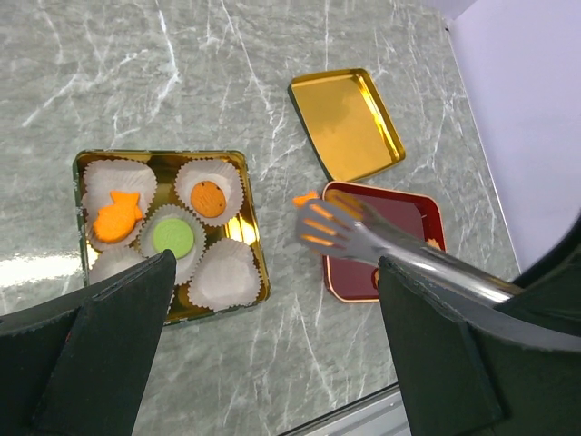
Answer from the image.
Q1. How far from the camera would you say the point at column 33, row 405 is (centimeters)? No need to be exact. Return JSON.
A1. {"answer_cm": 7}

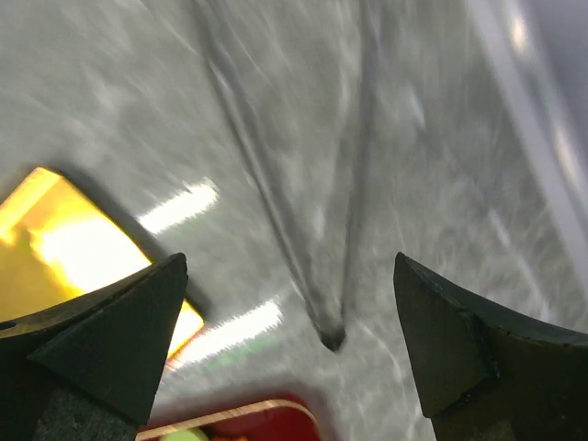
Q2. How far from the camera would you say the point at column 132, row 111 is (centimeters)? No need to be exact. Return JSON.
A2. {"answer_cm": 26}

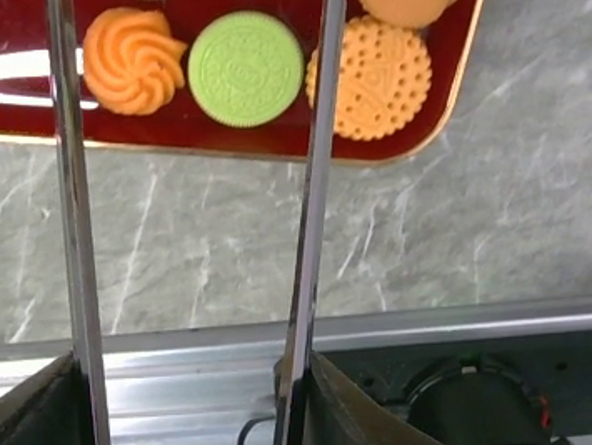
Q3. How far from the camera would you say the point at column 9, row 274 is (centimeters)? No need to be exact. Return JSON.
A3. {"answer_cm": 30}

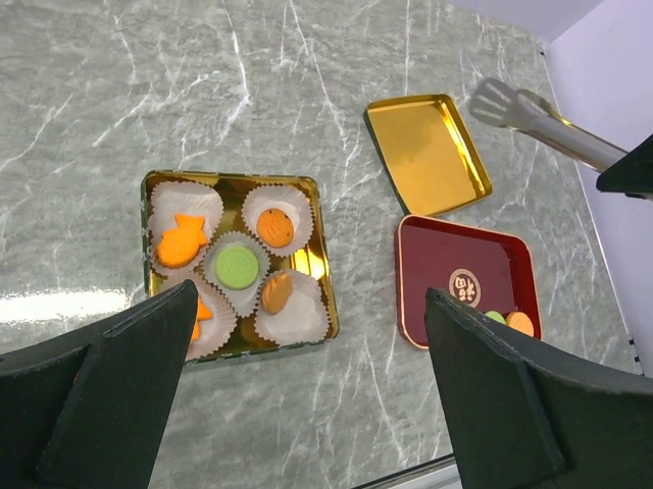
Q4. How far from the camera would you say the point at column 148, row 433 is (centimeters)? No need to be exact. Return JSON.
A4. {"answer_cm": 11}

